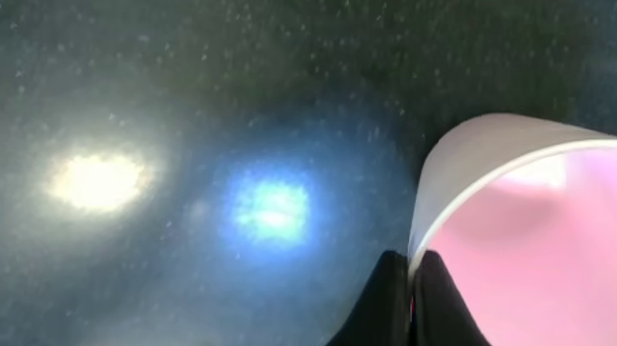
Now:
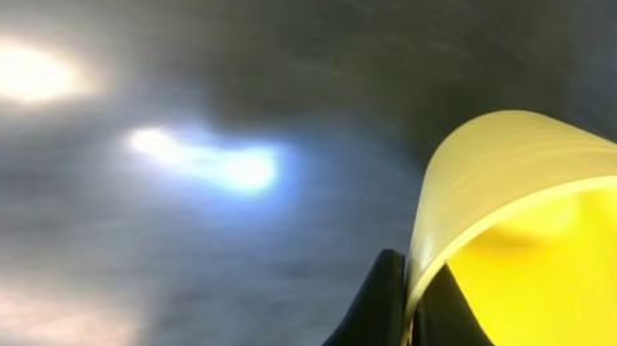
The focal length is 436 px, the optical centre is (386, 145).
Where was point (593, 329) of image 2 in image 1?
out of view
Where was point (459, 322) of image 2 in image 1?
on the gripper
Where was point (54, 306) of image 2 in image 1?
out of view
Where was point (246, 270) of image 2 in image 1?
out of view
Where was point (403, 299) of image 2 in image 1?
on the gripper
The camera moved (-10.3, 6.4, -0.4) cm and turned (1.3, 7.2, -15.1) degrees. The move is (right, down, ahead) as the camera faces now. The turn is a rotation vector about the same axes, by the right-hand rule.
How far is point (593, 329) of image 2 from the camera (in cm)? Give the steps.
In image 1: out of view, so can't triangulate
Depth ≈ 11.8 cm
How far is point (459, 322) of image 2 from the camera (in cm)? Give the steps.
In image 1: it moves with the camera, so can't triangulate
Depth ≈ 7.1 cm
